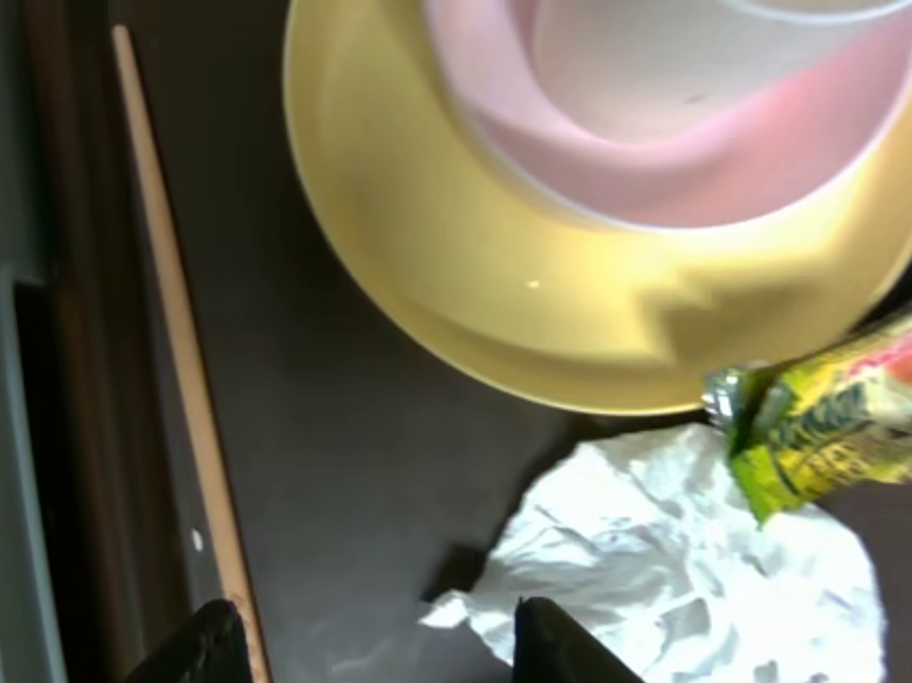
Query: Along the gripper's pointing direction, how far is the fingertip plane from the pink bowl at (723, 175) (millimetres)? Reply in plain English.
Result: Only counting the approach direction, the pink bowl at (723, 175) is forward of the fingertip plane by 116 millimetres.
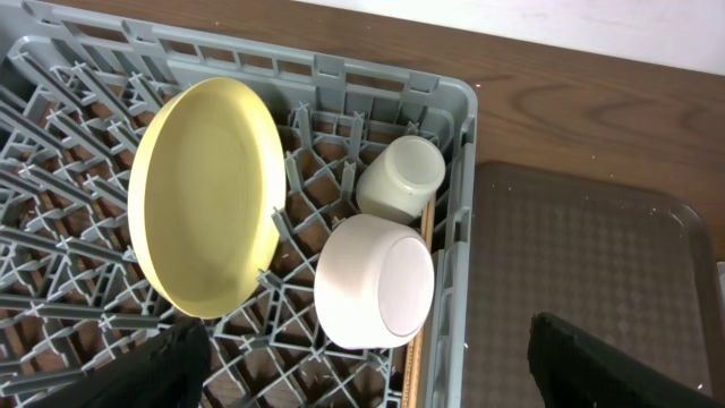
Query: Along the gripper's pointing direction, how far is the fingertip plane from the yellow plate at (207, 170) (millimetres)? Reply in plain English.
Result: Only counting the approach direction, the yellow plate at (207, 170) is forward of the fingertip plane by 204 millimetres.
